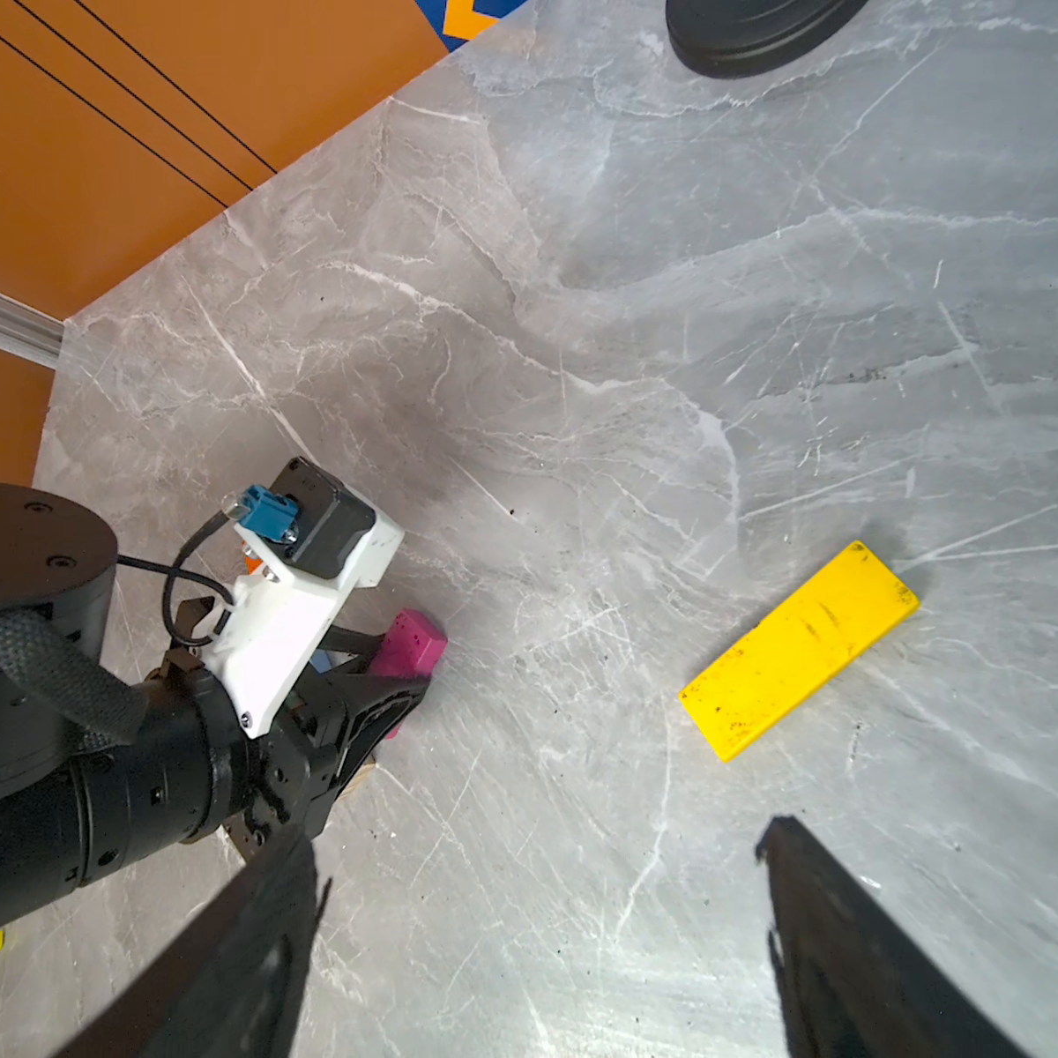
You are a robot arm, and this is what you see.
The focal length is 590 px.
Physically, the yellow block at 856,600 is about 8.9 cm in length.
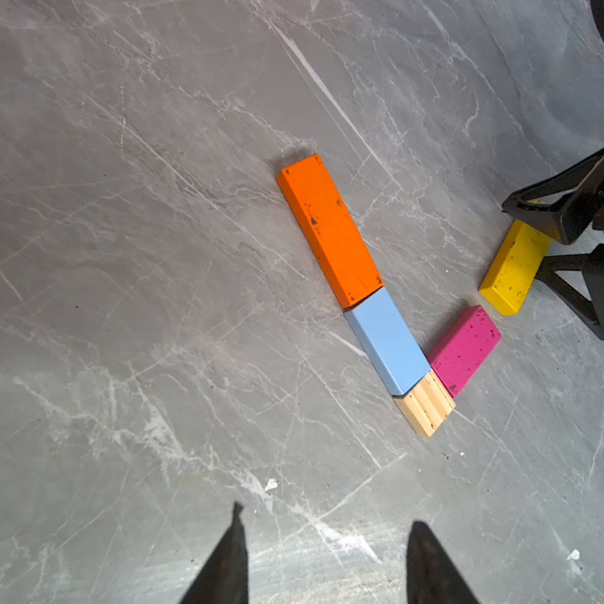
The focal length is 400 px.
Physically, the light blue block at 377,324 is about 6.0 cm in length.
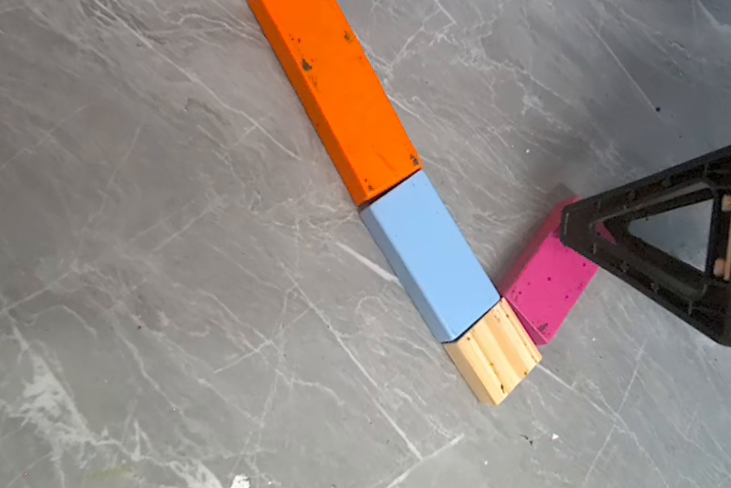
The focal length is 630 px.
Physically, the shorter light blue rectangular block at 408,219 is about 6.0 cm in length.
